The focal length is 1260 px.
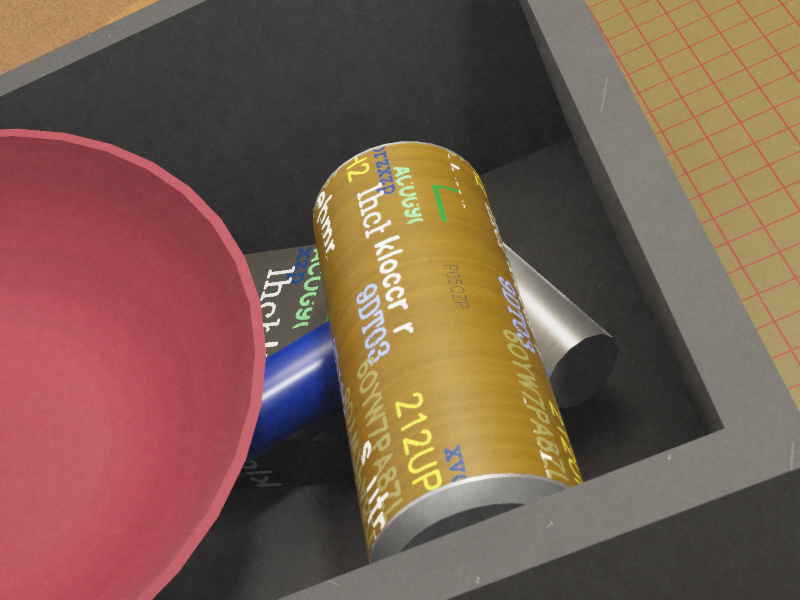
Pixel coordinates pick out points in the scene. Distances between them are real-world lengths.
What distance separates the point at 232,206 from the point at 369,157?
13.2cm

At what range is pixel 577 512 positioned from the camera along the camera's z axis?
9.46 inches

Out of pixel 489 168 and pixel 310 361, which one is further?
pixel 489 168

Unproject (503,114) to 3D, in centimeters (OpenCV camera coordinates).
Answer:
(3.9, -6.9, 47.2)

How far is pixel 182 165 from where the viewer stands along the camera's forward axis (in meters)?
0.463

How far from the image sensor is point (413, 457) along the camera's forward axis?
0.282m

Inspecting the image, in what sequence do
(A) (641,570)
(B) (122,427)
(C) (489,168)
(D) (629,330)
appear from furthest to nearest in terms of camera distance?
1. (C) (489,168)
2. (D) (629,330)
3. (B) (122,427)
4. (A) (641,570)

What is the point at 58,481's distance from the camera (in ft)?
1.192

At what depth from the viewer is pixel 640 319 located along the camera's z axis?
416 millimetres

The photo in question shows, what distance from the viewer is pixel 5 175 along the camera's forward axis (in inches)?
15.53

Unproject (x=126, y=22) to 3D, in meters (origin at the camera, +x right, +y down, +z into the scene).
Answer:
(-0.093, -0.094, 0.430)

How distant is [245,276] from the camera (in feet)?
1.149

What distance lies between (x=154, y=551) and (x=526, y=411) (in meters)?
0.109

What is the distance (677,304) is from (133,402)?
0.180m

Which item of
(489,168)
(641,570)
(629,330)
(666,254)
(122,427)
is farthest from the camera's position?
(489,168)

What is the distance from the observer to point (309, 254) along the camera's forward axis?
1.501 ft

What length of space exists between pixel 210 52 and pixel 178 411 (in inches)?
5.33

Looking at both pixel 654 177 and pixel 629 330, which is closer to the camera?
pixel 654 177

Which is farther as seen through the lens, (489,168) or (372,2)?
(489,168)

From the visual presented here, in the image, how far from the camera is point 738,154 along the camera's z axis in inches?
17.73

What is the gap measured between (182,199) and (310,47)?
0.095 m

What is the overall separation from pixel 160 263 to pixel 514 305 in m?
0.117

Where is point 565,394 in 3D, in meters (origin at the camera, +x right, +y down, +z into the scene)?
(0.049, 0.028, 0.378)
